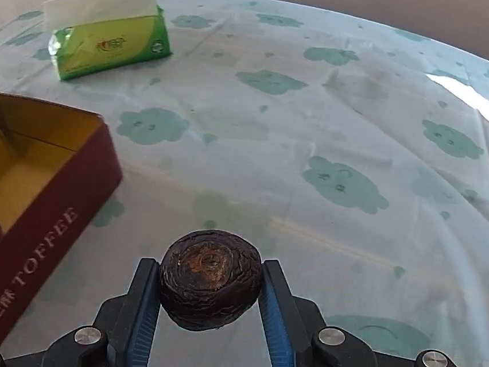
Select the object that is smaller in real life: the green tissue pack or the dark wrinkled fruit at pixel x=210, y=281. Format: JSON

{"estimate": "dark wrinkled fruit"}

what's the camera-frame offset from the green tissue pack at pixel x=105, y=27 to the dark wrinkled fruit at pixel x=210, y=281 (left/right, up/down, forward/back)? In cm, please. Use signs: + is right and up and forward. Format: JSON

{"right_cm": 11.2, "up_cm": -19.5, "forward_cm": -24.4}

